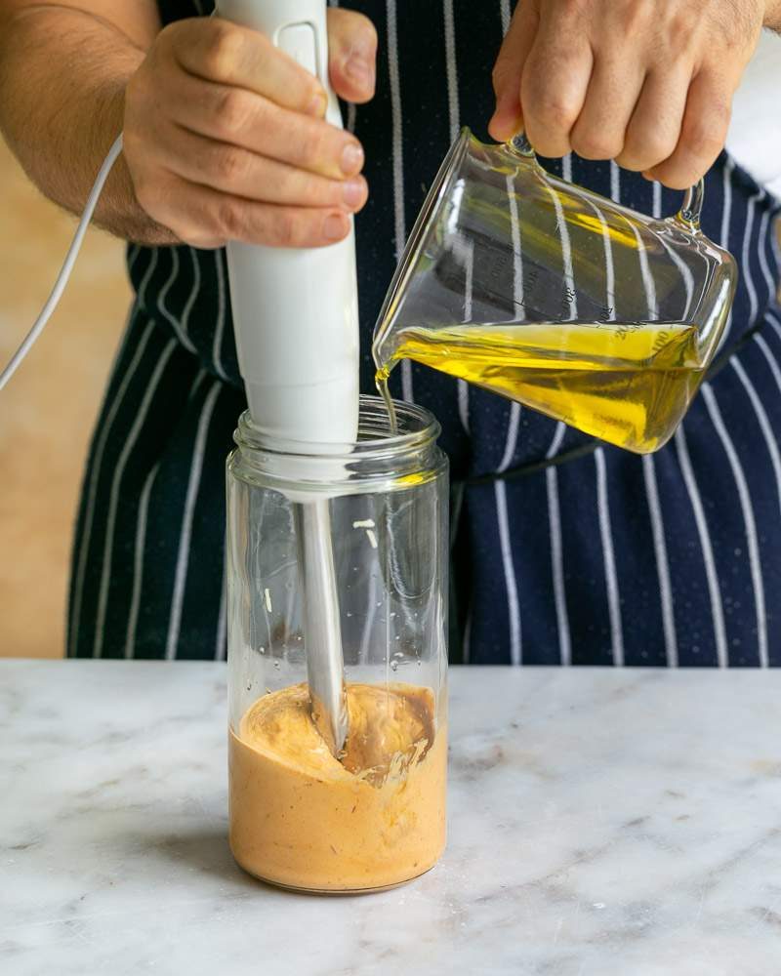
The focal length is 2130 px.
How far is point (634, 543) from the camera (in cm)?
120.9
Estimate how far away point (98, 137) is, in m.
1.056
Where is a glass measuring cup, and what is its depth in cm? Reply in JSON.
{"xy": [557, 296], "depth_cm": 87.3}
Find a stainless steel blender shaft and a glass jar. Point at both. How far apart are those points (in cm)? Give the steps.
Stainless steel blender shaft: pixel (321, 624), depth: about 87.9 cm
Glass jar: pixel (380, 659), depth: about 89.9 cm
Difference across the image: about 2.9 cm
Depth difference = 89.9 - 87.9 = 2.0 cm
Straight-line distance = sqrt(difference across the image^2 + depth difference^2) = sqrt(2.9^2 + 2.0^2) = 3.5 cm
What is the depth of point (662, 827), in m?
0.934
